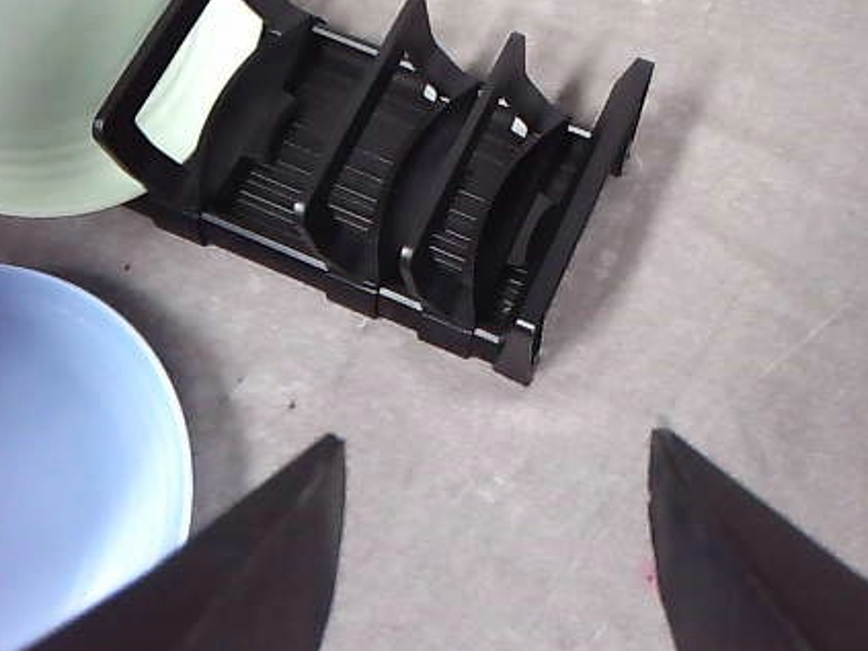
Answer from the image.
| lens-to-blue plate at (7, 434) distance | 37.6 centimeters |
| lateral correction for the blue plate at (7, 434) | left 19.7 centimeters |
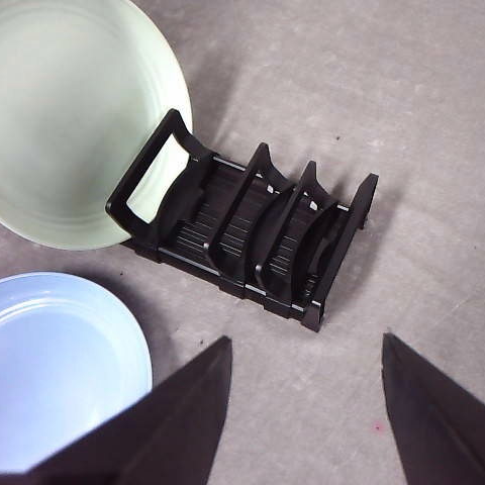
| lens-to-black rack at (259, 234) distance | 37.6 centimeters |
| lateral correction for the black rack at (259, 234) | left 3.9 centimeters |
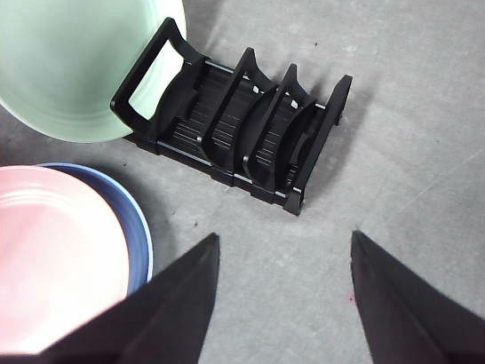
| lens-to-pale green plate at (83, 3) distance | 34.7 centimeters |
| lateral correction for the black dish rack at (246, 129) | left 3.6 centimeters |
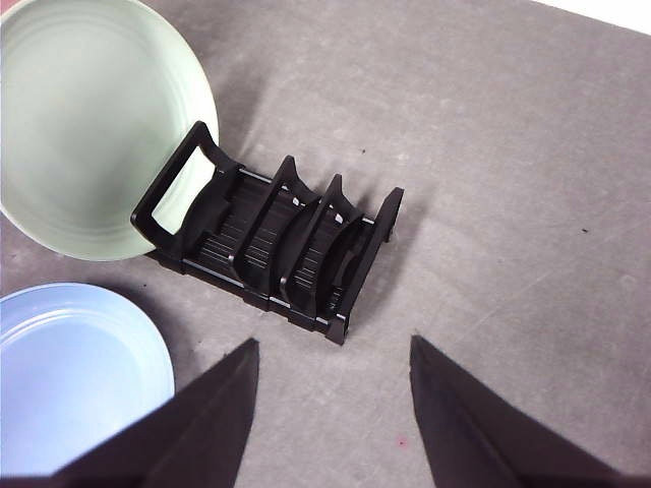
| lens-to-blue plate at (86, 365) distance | 37.4 centimeters |
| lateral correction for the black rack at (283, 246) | left 4.2 centimeters |
